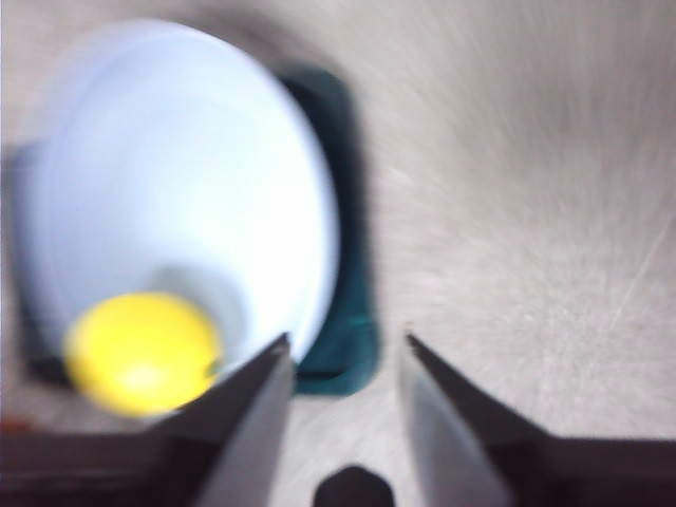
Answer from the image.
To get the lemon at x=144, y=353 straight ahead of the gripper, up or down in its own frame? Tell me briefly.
It's down.
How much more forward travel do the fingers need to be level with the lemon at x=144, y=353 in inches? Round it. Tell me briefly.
Still 3in.
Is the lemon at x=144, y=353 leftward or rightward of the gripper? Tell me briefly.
Left, that's it.
